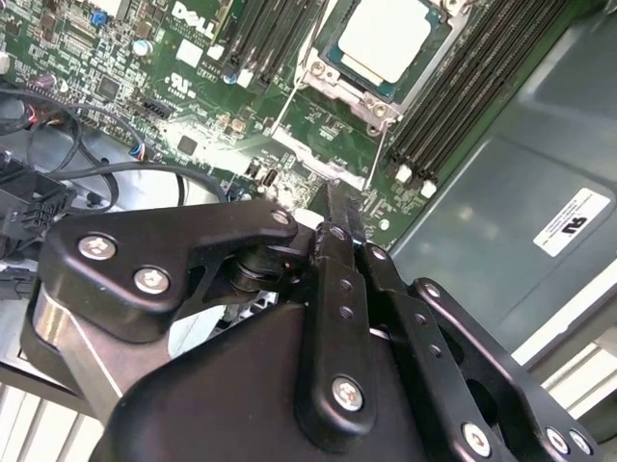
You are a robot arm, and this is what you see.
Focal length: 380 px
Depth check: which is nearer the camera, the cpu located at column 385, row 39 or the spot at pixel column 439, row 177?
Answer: The cpu located at column 385, row 39 is closest.
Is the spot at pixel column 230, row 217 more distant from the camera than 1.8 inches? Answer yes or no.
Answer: Yes.
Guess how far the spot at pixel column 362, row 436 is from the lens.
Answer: It's roughly 5.8 centimeters from the lens.
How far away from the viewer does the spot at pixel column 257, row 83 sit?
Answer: It's 22.3 centimeters away.
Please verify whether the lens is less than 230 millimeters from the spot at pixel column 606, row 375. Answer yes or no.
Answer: No.
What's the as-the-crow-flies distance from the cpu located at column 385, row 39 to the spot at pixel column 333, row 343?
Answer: Just about 20.4 centimeters.
